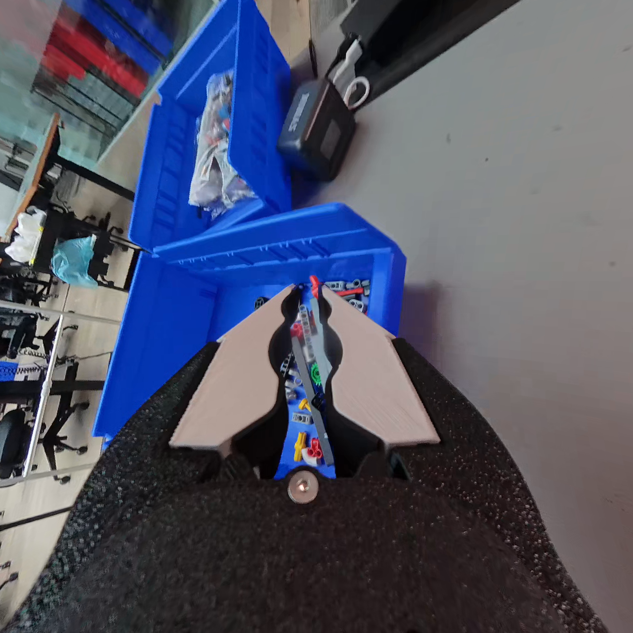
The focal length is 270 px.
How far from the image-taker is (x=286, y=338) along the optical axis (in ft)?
0.34

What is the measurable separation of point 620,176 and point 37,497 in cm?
437.7

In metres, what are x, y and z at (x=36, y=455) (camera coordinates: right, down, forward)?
(-2.869, 1.423, 2.720)

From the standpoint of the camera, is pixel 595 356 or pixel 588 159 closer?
pixel 595 356

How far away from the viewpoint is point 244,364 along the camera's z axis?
0.09 meters

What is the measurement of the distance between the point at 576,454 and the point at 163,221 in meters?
0.49

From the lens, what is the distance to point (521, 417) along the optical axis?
16.5cm

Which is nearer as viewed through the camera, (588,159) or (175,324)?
(588,159)

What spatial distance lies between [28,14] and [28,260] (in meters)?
3.29

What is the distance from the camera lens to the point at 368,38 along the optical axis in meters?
0.28

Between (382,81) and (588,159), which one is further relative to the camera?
(382,81)

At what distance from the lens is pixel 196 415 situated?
6.9 cm

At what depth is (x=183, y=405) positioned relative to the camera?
0.237 ft

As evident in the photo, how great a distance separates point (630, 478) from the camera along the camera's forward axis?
13.6cm

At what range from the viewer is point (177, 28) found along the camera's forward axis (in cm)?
324.8

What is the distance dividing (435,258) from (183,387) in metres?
0.21

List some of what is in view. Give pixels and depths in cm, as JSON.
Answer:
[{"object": "dark box", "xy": [316, 133], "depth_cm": 26.0}, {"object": "green gear", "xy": [316, 371], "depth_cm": 24.9}]

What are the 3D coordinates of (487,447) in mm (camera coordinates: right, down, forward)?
(40, 31, 63)
